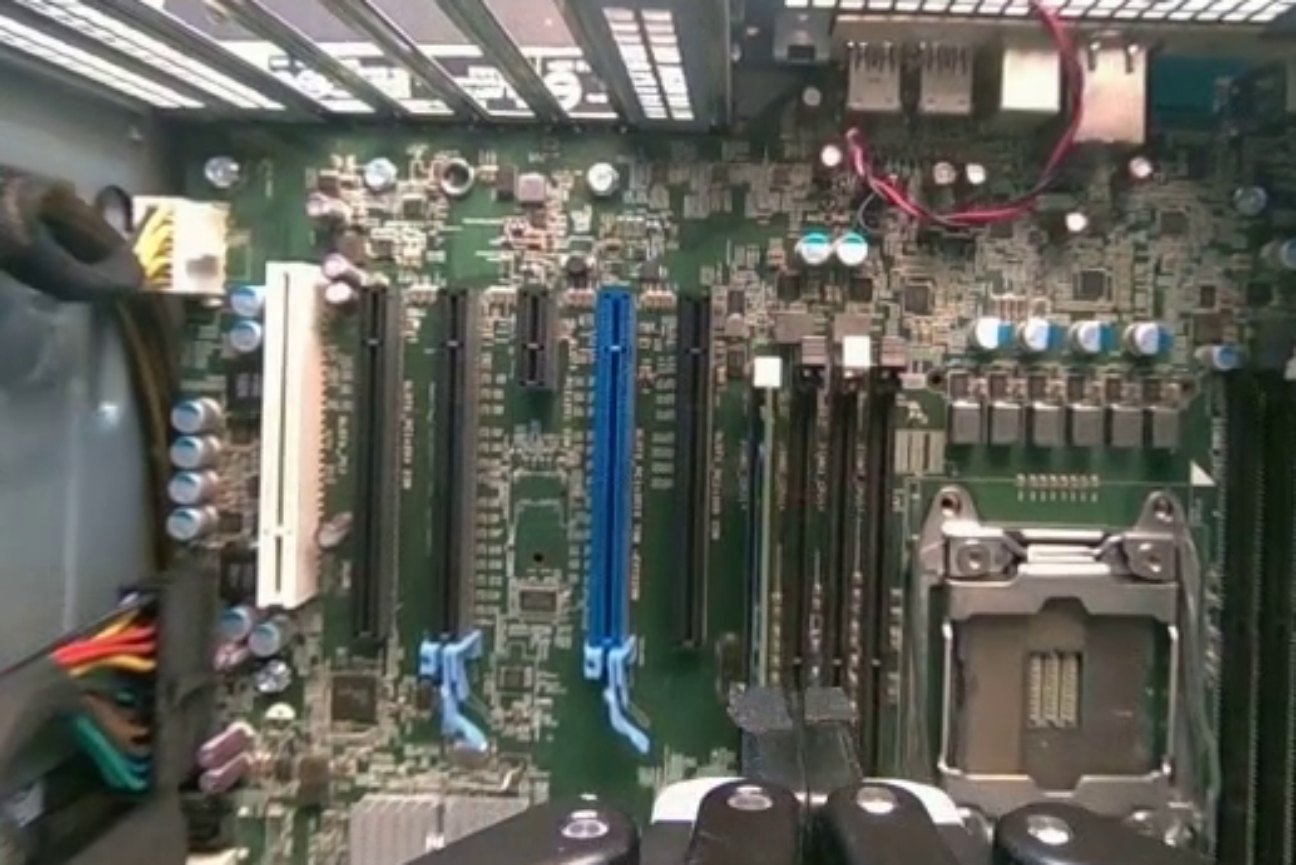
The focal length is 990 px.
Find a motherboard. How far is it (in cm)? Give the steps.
Pixel: (615, 432)
Endpoints: (171, 528), (1229, 454)
Apparent size = sqrt((1229 - 171)^2 + (528 - 454)^2) = 1061 px
Real size ≈ 27.5 cm
Distance = focal length * real size / apparent size = 990 * 27.5 / 1061 = 25.7 cm
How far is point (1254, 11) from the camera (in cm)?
21.8
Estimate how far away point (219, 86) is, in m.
0.23
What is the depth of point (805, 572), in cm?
25.6
